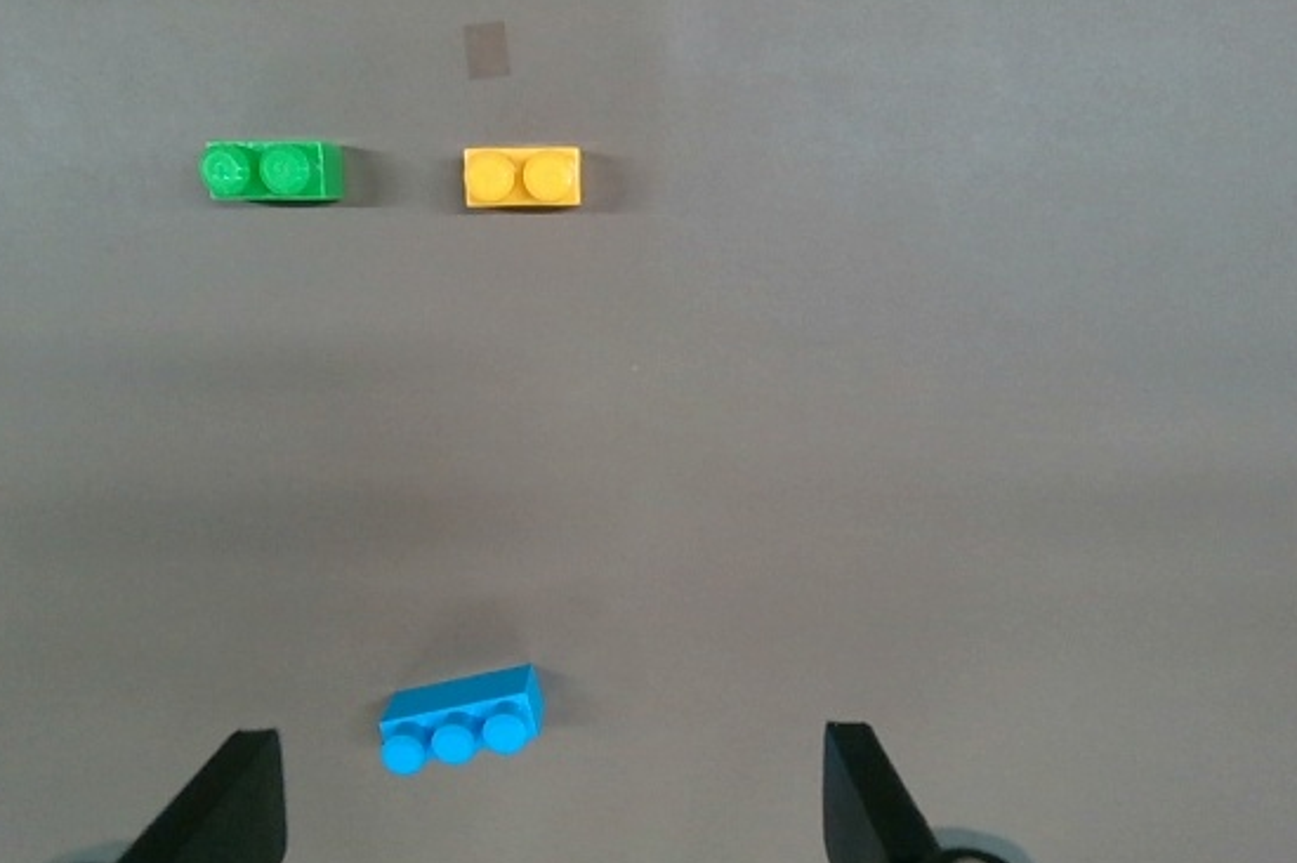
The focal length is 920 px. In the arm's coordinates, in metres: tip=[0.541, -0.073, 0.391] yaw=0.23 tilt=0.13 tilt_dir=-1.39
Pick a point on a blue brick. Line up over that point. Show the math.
Blue brick: at (444, 722)
Where the gripper would land: (603, 356)
Error right in the picture ~ -0.100 m
Error up in the picture ~ -0.217 m
Picture right, in the arm's axes = (cos(yaw), sin(yaw)) = (cos(0.23), sin(0.23)) = (0.974, 0.228)
Picture up, in the arm's axes = (-sin(yaw), cos(yaw)) = (-0.228, 0.974)
Move = error right * picture right + error up * picture up = -0.100 * (0.974, 0.228) + (-0.217) * (-0.228, 0.974) = (-0.048, -0.234) m
New position = tip + move = (0.541, -0.073) + (-0.048, -0.234) = (0.493, -0.307) m
Distance to move = sqrt((-0.048)**2 + (-0.234)**2) = 0.239 m
Lined up to begin with (within 0.02 m)? 0.239 >= 0.02, so no
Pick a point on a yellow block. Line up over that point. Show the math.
Yellow block: at (501, 175)
Where the gripper would land: (603, 356)
Error right in the picture ~ -0.051 m
Error up in the picture ~ 0.106 m
Picture right, in the arm's axes = (cos(yaw), sin(yaw)) = (cos(0.23), sin(0.23)) = (0.974, 0.228)
Picture up, in the arm's axes = (-sin(yaw), cos(yaw)) = (-0.228, 0.974)
Move = error right * picture right + error up * picture up = -0.051 * (0.974, 0.228) + 0.106 * (-0.228, 0.974) = (-0.074, 0.092) m
New position = tip + move = (0.541, -0.073) + (-0.074, 0.092) = (0.467, 0.019) m
Distance to move = sqrt((-0.074)**2 + 0.092**2) = 0.118 m
Lined up to begin with (within 0.02 m)? 0.118 >= 0.02, so no
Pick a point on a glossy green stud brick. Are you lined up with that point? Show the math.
Glossy green stud brick: at (244, 173)
Where the gripper would land: (603, 356)
Error right in the picture ~ -0.189 m
Error up in the picture ~ 0.111 m
Picture right, in the arm's axes = (cos(yaw), sin(yaw)) = (cos(0.23), sin(0.23)) = (0.974, 0.228)
Picture up, in the arm's axes = (-sin(yaw), cos(yaw)) = (-0.228, 0.974)
Move = error right * picture right + error up * picture up = -0.189 * (0.974, 0.228) + 0.111 * (-0.228, 0.974) = (-0.209, 0.065) m
New position = tip + move = (0.541, -0.073) + (-0.209, 0.065) = (0.332, -0.008) m
Distance to move = sqrt((-0.209)**2 + 0.065**2) = 0.219 m
Lined up (within 0.02 m)? 0.219 >= 0.02, so no
